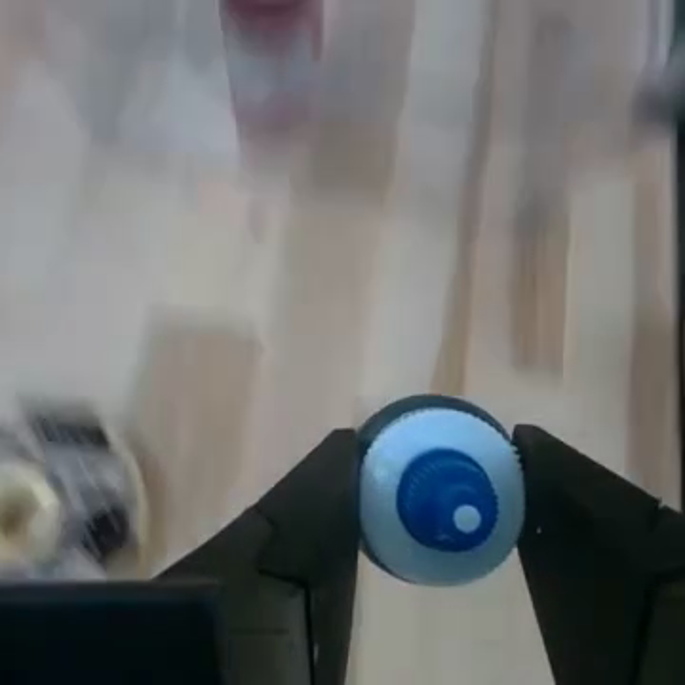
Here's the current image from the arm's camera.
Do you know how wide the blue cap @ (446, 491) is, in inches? 0.5
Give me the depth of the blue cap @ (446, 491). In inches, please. 3.4
